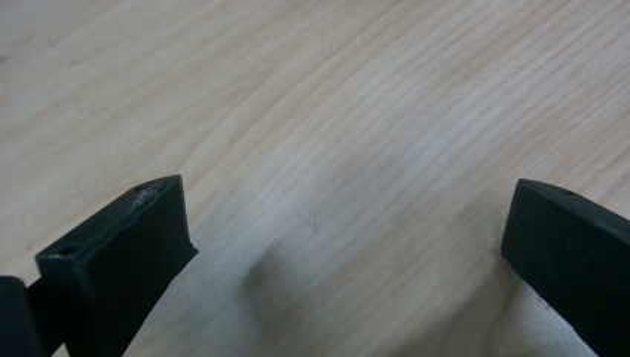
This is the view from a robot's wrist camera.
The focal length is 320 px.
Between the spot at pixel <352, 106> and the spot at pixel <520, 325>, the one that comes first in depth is the spot at pixel <520, 325>.
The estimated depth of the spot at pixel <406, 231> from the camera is 4.1 in.
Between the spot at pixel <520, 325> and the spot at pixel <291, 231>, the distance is 2.9 in.
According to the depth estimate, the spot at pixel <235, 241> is 4.6 in from the camera.
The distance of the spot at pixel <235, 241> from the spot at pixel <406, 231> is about 2.4 in.
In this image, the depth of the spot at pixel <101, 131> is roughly 6.1 in.
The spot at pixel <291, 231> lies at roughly 4.5 in from the camera.
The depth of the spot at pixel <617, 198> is 3.8 in.
